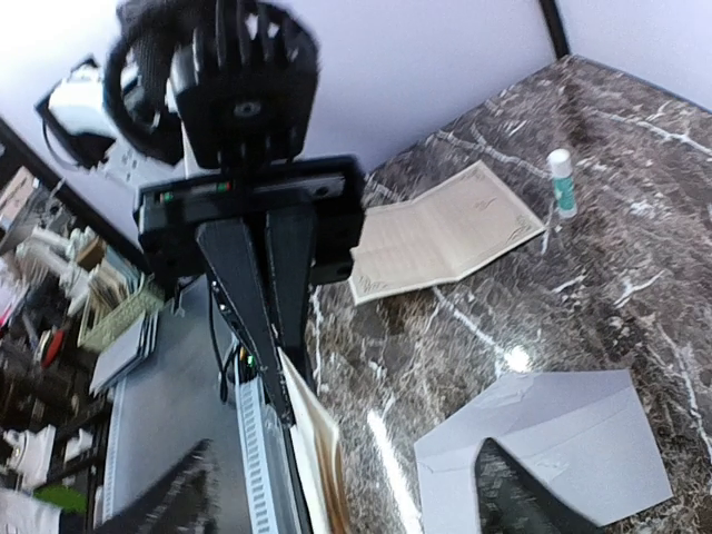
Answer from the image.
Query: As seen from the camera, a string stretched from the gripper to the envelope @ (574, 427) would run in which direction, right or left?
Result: Right
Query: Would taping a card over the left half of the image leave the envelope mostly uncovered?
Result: Yes
